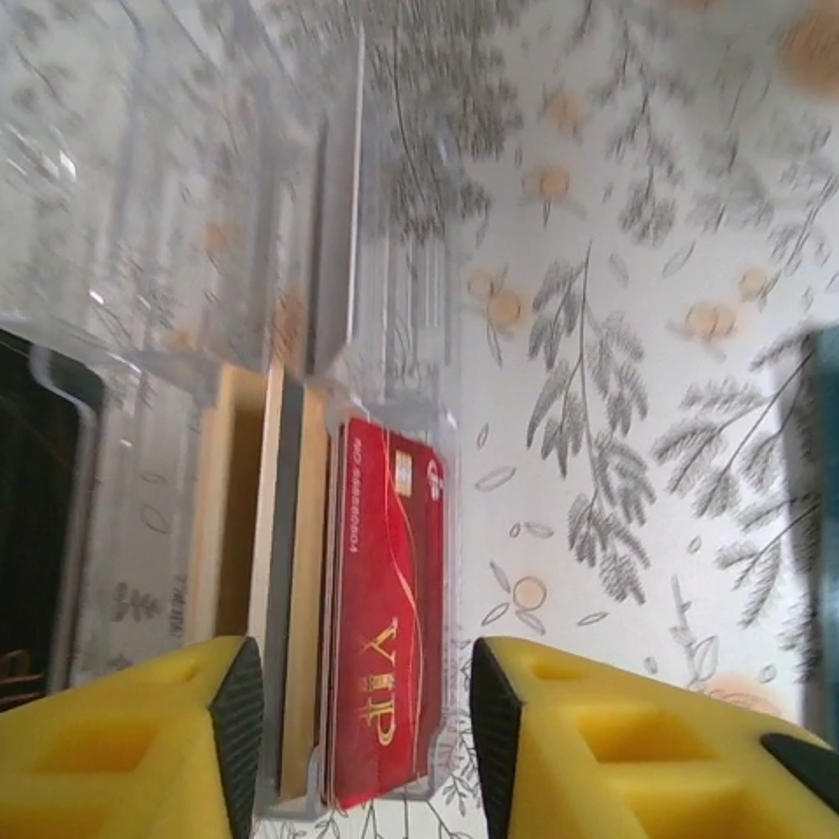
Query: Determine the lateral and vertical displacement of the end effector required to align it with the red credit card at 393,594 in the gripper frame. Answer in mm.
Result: right by 8 millimetres, down by 41 millimetres
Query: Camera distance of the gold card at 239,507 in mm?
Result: 150 millimetres
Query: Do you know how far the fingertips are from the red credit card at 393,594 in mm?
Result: 76 millimetres
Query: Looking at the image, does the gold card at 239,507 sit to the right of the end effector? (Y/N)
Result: N
